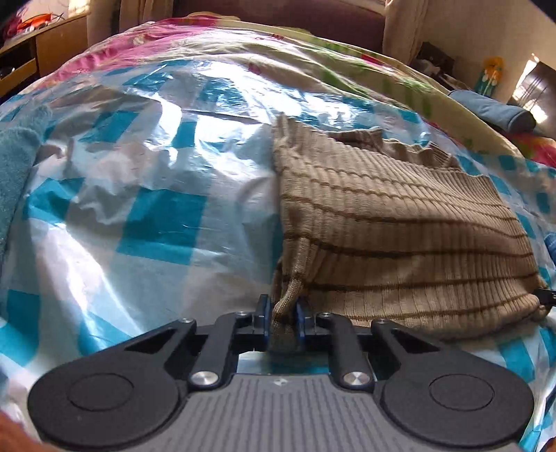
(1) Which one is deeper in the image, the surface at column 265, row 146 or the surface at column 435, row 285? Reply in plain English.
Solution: The surface at column 265, row 146 is farther.
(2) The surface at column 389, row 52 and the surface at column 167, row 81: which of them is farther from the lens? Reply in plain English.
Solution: That would be the surface at column 389, row 52.
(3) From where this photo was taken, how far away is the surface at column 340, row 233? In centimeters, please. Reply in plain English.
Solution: About 17.1 cm from the camera.
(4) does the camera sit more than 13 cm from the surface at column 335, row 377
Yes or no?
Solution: No.
